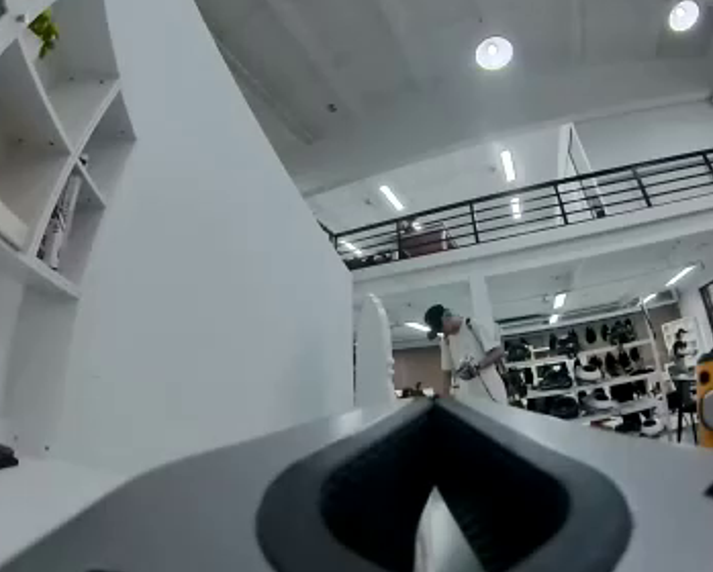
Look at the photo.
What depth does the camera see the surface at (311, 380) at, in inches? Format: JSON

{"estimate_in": 84.8}

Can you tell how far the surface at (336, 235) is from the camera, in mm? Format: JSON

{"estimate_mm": 5788}

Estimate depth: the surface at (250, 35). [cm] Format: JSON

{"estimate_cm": 389.9}

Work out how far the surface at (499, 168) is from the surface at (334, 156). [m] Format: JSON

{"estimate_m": 3.432}

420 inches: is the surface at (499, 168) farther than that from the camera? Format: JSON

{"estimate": false}

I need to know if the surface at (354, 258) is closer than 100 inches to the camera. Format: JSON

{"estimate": false}

